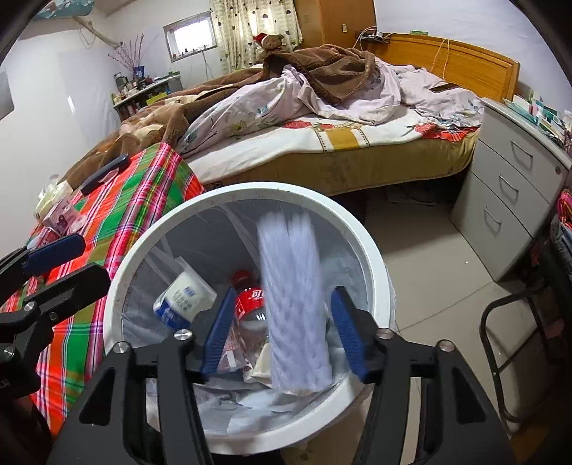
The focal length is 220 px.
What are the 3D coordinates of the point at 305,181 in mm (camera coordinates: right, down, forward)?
(68, -151, 581)

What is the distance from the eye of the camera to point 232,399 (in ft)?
0.68

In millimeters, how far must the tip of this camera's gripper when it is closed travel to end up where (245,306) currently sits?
118

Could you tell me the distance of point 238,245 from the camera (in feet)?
0.89

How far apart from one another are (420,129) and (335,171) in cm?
35.1

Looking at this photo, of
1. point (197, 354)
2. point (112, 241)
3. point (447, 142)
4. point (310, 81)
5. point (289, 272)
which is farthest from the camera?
point (310, 81)

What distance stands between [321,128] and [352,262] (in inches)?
21.39

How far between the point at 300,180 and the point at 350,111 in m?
0.33

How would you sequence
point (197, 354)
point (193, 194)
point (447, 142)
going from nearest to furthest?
1. point (197, 354)
2. point (193, 194)
3. point (447, 142)

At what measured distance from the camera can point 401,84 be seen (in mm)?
726

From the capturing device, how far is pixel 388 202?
88.3 centimetres

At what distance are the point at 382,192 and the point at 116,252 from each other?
100.3cm

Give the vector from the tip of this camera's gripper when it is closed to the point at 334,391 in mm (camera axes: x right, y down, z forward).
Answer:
(28, 46, -35)

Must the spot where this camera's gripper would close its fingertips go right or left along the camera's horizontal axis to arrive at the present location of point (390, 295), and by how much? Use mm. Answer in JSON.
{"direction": "right", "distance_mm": 70}

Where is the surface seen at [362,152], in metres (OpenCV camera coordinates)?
(0.225, -0.233, 0.542)

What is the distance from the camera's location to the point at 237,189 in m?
0.23

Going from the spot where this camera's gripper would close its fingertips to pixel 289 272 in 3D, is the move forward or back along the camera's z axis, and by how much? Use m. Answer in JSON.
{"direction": "forward", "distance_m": 0.041}

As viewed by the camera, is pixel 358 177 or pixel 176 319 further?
pixel 358 177

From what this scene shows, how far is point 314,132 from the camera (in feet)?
1.85

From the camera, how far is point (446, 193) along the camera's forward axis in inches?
31.35

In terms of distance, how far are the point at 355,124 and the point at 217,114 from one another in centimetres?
41.7

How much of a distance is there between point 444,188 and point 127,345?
3.697 ft

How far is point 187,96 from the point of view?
3.024ft

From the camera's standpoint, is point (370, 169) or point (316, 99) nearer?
point (370, 169)

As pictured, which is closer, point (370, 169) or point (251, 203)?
point (251, 203)

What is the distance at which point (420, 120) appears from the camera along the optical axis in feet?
1.99

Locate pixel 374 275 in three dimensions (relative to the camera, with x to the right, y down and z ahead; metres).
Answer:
(0.063, 0.026, 0.138)
